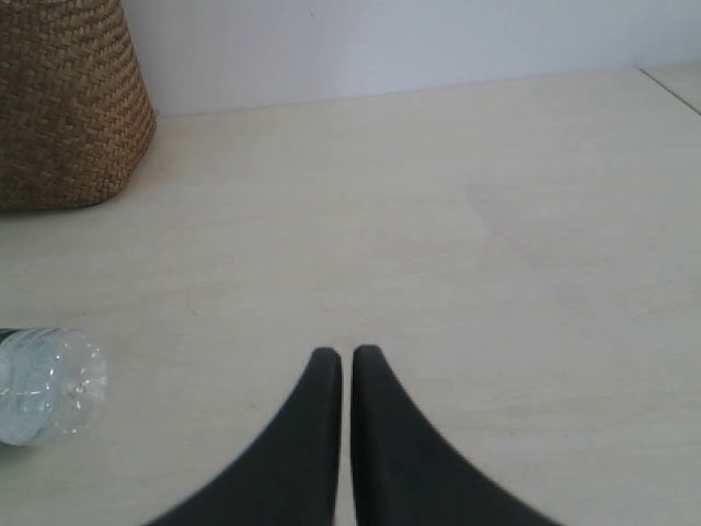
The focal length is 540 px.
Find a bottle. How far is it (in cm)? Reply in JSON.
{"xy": [49, 384], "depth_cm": 28.9}
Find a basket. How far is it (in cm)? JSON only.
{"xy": [65, 110], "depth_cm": 45.2}
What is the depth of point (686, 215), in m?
0.412
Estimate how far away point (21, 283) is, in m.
0.428
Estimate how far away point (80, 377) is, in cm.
33.6
